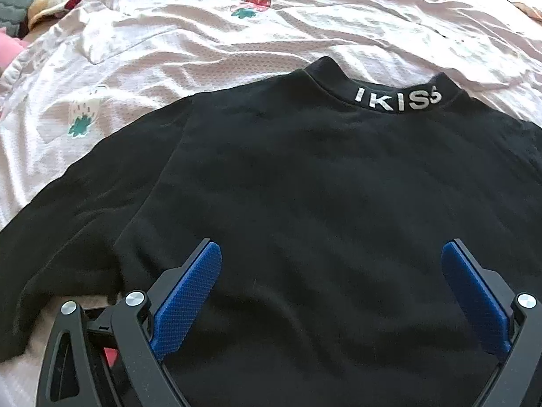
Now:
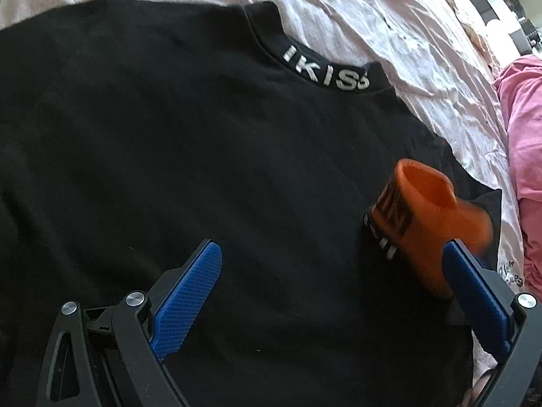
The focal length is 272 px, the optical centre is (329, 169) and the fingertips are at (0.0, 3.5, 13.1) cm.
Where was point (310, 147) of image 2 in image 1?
[401, 168]
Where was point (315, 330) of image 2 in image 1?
[428, 332]
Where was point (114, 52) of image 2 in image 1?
[210, 134]
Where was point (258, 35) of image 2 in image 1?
[327, 88]
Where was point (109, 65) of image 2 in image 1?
[208, 144]
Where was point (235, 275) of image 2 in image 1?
[345, 290]
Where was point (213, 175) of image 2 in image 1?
[317, 210]
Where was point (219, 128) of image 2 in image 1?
[314, 172]
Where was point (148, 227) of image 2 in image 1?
[264, 261]
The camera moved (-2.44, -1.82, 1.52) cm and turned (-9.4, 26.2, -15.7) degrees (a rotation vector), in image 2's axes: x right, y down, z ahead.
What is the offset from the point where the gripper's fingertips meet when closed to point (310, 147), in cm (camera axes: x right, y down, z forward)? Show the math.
Same point in image 1: (401, 168)
Lens distortion: small
Without the rotation = (401, 168) rotated by (9.4, -26.2, 15.7) degrees = (280, 125)
Disparity in x = 280 − 310 = -30 px
Pixels from centre = 280 − 329 = -49 px
Depth = (focal length × move right − pixels from centre × move ahead) / disparity = (272 × (-2.44) − (-49) × 1.52) / (-30) = (-663.68 − (-74.48)) / (-30) = -589.2 / (-30) = 19.6 cm
Right of the camera = (x − centre x) × depth / focal length = (310 − 329) × 19.6 / 272 = -1.4 cm
Down from the camera = (y − centre y) × depth / focal length = (147 − 169) × 19.6 / 272 = -1.6 cm
Offset = (right, down, depth) − fingertips = (-1.4, -1.6, 19.6) − (0.0, 3.5, 13.1) = (-1.4, -5.1, 6.5) cm
Between the fingers? no
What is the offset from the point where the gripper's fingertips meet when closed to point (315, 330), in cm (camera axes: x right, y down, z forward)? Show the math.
Same point in image 1: (428, 332)
Lens distortion: too large to triangulate
Depth by eye ≈ 14.6 cm
Right of the camera ≈ -0.9 cm
Down from the camera ≈ 9.9 cm
Offset = (right, down, depth) − fingertips = (-0.9, 9.9, 14.6) − (0.0, 3.5, 13.1) = (-0.9, 6.4, 1.5) cm
Between the fingers? no
